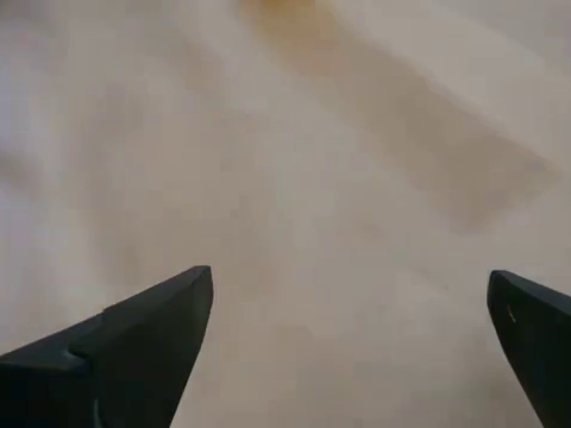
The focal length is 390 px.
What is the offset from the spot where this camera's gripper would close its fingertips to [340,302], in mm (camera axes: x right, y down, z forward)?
(4, 18, 52)

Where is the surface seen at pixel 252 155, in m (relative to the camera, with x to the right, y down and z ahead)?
(-0.017, -0.032, 0.211)

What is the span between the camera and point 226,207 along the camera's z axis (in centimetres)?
20.1

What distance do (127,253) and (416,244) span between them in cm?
14.7

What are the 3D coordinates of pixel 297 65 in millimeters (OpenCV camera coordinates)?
(8, -89, 230)

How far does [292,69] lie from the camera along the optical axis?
0.756 ft

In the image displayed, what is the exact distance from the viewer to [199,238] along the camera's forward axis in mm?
198

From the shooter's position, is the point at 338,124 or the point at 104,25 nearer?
the point at 338,124

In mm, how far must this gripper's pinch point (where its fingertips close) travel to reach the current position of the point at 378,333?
53

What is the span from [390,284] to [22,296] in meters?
0.20

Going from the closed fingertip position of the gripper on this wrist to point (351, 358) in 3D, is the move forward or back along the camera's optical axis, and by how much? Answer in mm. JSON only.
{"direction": "forward", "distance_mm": 41}

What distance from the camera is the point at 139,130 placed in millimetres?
250

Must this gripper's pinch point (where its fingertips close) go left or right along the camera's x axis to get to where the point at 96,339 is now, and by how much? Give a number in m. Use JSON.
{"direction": "left", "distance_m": 0.050}

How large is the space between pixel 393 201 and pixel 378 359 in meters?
0.07

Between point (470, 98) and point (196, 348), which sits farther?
point (470, 98)

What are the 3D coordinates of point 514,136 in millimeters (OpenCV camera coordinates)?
(104, -35, 166)

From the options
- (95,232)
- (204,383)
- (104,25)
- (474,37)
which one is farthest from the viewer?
(104,25)

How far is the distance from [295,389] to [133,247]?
4.48 inches

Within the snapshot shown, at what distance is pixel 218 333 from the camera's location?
172mm

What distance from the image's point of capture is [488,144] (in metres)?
0.17

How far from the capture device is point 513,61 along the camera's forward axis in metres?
0.18

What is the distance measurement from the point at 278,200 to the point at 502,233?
10.2 cm

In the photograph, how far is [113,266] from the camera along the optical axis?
0.21 meters

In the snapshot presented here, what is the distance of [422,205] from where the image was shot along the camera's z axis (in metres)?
0.17

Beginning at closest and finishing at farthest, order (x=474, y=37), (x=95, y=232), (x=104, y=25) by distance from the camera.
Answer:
(x=474, y=37)
(x=95, y=232)
(x=104, y=25)

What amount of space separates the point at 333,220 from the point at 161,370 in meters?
0.11

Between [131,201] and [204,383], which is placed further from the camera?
[131,201]
